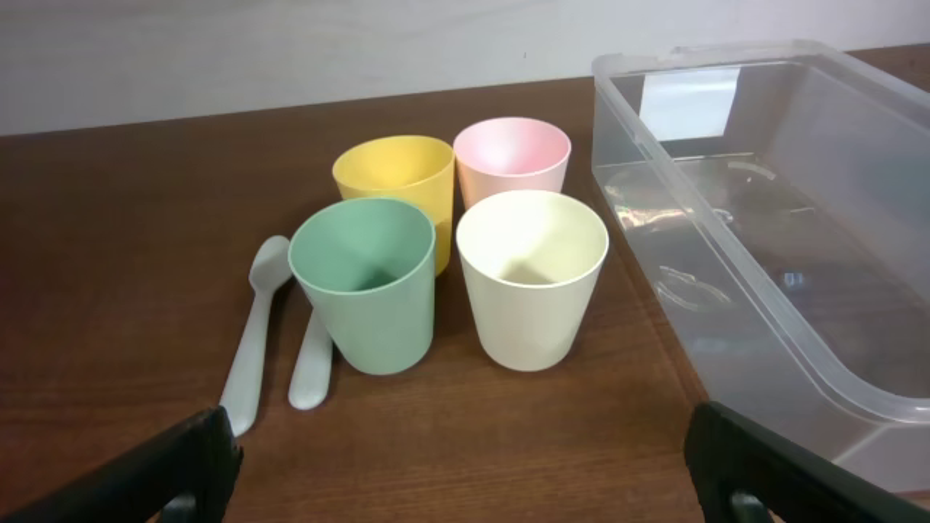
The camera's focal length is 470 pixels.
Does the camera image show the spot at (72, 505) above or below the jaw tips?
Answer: In the camera image, the spot at (72, 505) is below the jaw tips.
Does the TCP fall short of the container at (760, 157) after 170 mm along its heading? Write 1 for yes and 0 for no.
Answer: 1
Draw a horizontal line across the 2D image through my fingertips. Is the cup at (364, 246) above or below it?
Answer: In the 2D image, the cup at (364, 246) is above the fingertips.
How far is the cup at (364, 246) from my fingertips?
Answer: roughly 19.8 cm
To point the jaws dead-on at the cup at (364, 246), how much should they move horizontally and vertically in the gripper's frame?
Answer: The gripper should go 6.0 cm left and 4.2 cm down.
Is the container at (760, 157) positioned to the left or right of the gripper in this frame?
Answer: Right, no doubt.
